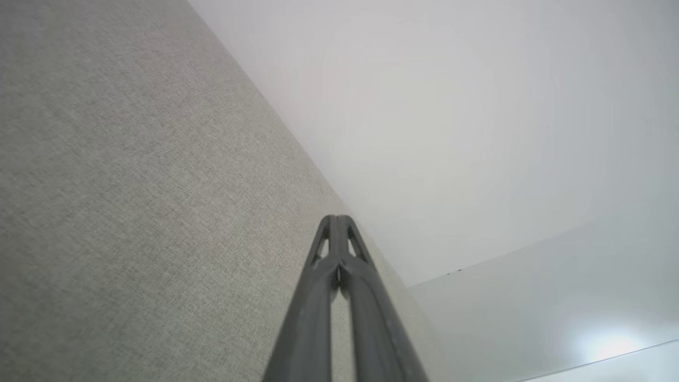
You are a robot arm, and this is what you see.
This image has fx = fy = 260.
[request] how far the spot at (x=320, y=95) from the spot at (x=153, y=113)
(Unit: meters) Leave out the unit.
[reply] 0.399
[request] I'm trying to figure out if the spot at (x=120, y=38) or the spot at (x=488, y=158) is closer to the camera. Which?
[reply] spot at (x=120, y=38)
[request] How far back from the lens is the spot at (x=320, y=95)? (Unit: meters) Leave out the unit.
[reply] 0.571
